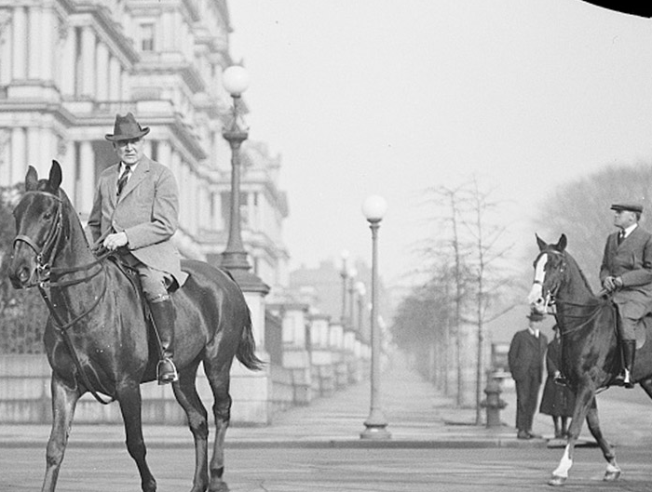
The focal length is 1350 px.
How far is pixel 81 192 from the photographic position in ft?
194

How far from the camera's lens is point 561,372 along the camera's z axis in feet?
41.0

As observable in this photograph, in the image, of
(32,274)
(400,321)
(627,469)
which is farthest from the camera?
(400,321)

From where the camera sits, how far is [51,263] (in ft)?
26.9

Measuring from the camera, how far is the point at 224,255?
2251 cm

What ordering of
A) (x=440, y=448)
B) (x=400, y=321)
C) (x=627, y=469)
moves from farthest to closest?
(x=400, y=321)
(x=440, y=448)
(x=627, y=469)

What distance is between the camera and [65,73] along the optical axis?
2368 inches

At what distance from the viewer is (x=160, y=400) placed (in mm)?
23036

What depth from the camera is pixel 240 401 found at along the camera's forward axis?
75.8 ft

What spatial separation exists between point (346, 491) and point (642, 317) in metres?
3.28

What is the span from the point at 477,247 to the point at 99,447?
13.8 metres

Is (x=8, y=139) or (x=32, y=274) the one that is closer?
(x=32, y=274)

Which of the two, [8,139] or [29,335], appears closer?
[29,335]

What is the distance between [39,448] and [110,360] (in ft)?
32.5

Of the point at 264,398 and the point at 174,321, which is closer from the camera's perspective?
the point at 174,321

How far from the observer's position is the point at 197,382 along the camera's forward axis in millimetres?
21588

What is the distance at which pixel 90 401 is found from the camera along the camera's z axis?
880 inches

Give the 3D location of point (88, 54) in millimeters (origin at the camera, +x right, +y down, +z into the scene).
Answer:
(-10872, -8757, 61837)

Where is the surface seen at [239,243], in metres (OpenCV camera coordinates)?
(-1.44, -0.05, 22.52)

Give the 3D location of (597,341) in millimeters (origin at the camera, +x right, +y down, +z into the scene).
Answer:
(2427, 859, 12117)

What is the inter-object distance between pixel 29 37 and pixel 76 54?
4.91 meters

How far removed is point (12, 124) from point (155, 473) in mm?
45540

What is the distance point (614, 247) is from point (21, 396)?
45.4ft
